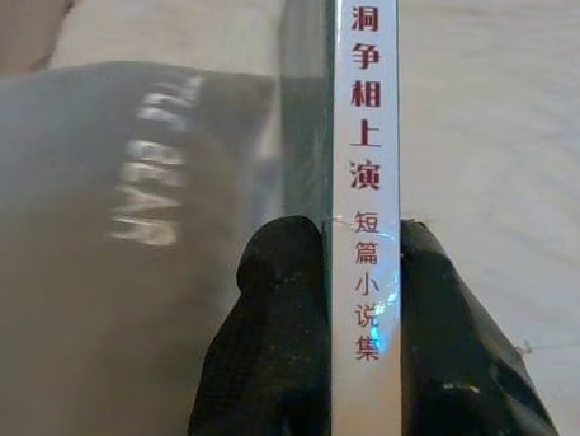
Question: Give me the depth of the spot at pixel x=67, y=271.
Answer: Approximately 191 millimeters

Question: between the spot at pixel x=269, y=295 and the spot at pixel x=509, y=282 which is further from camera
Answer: The spot at pixel x=509, y=282

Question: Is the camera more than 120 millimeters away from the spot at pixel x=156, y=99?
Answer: Yes

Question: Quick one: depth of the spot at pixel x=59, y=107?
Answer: Approximately 257 millimeters

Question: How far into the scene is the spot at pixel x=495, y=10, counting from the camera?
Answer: Approximately 557 millimeters

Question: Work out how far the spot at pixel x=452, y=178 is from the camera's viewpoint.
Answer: Approximately 387 millimeters

